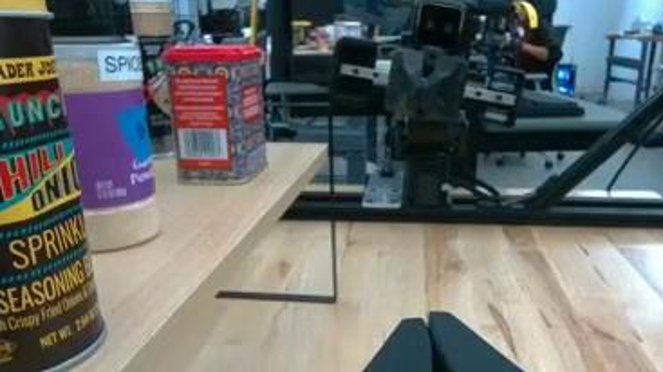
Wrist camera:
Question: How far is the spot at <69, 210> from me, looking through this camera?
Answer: approx. 17.8 centimeters

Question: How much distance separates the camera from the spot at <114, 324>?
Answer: approx. 20.6 centimeters

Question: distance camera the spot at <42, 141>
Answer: approx. 16.9 centimeters

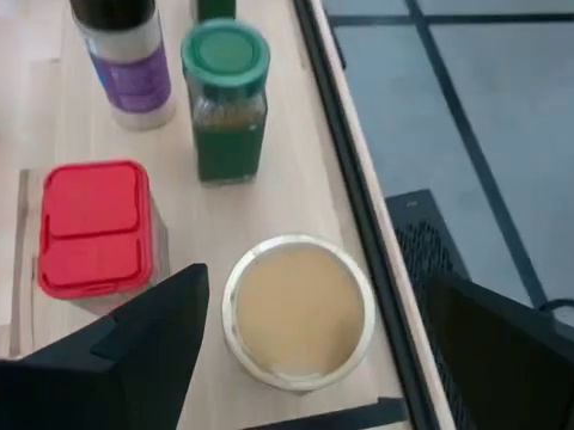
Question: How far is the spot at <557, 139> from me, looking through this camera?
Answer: approx. 168.1 centimeters

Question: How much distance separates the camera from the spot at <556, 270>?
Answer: approx. 141.8 centimeters

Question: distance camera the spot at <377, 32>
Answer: approx. 178.2 centimeters

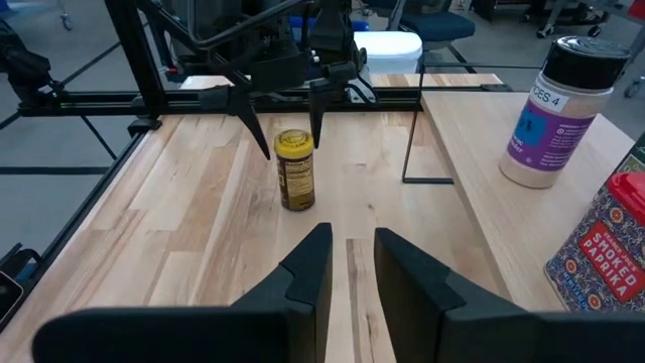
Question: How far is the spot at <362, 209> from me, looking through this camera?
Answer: approx. 46.6 centimeters

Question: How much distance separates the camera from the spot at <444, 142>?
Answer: approx. 33.1 centimeters

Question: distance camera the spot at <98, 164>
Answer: approx. 189.9 centimeters

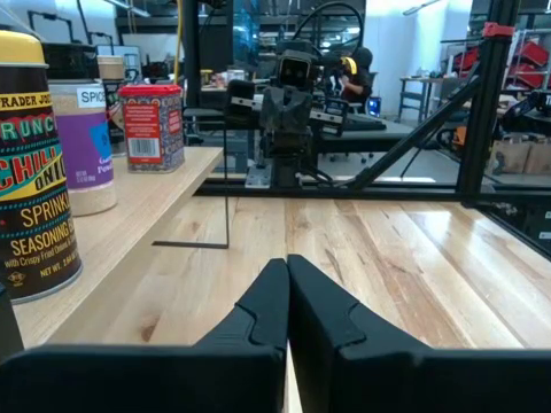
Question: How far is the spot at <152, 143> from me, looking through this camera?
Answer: approx. 35.1 centimeters

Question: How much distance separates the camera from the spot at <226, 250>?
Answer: approx. 48.7 centimeters

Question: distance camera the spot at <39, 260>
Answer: approx. 16.0 centimeters

